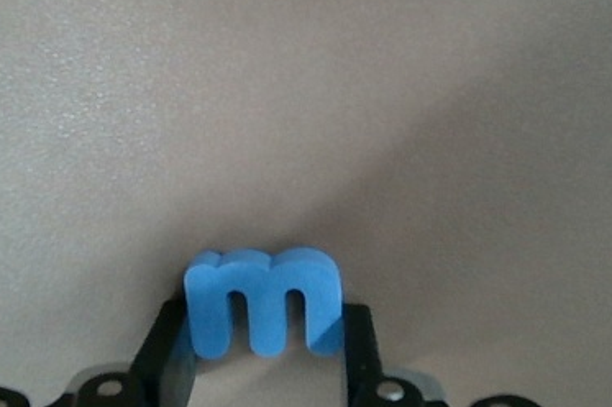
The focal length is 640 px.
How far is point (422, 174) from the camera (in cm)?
15.1
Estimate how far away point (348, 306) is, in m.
0.156
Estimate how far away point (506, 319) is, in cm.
15.7
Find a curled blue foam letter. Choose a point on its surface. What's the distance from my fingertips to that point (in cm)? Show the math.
Where the fingertips would meet: pixel (265, 357), depth ~ 16.4 cm
Curled blue foam letter: pixel (246, 273), depth ~ 14.6 cm
Forward = object depth - fingertip depth = 14.6 - 16.4 = -1.8 cm
Right of the fingertips ~ -0.3 cm
Down from the fingertips ~ -2.6 cm
Distance = sqrt(forward**2 + right**2 + down**2) = sqrt((-1.8)**2 + (-0.3)**2 + (-2.6)**2) = 3.2 cm
